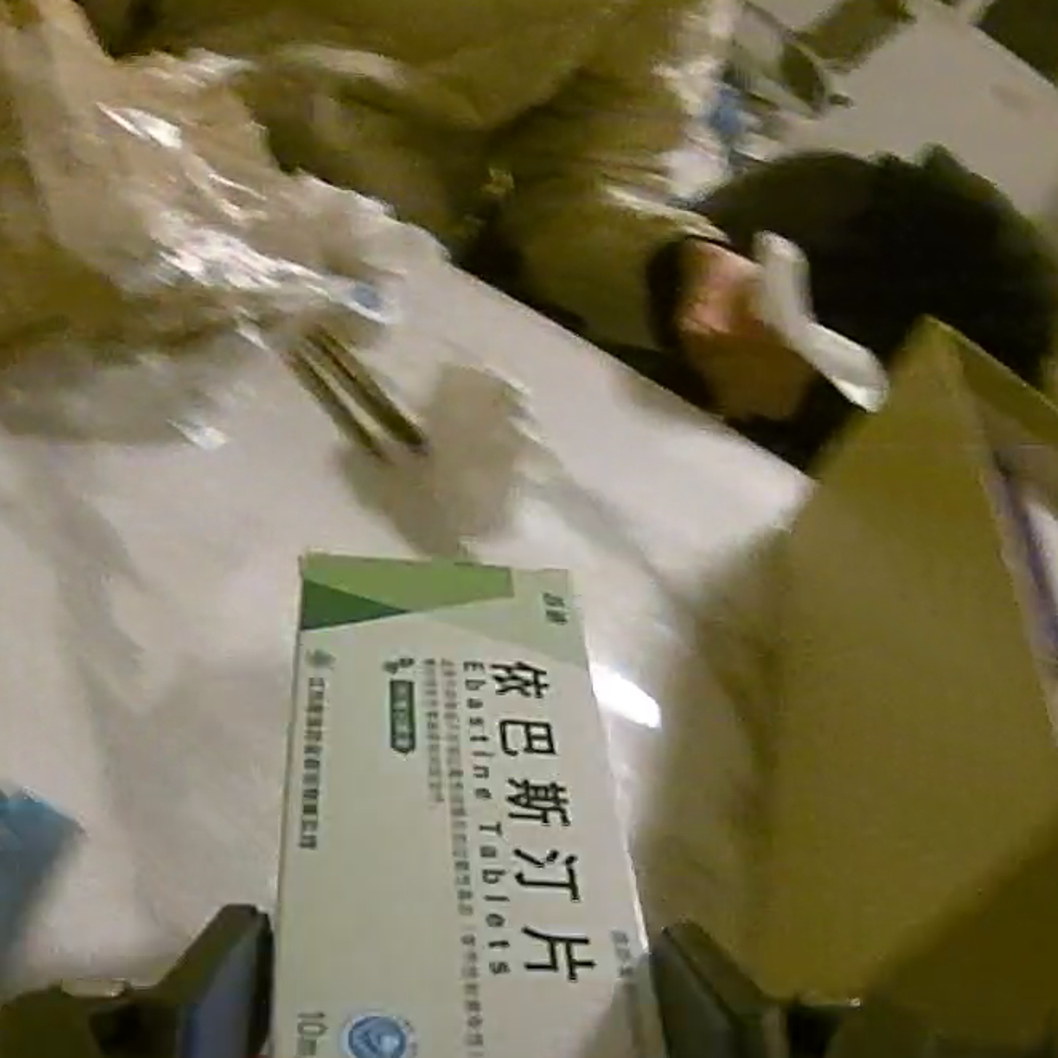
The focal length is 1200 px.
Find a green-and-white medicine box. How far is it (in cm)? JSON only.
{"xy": [467, 859], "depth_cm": 15.7}
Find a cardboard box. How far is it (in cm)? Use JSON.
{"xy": [922, 699], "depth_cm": 28.2}
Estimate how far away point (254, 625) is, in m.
0.303
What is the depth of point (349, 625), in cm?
19.1
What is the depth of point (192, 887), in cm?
24.0
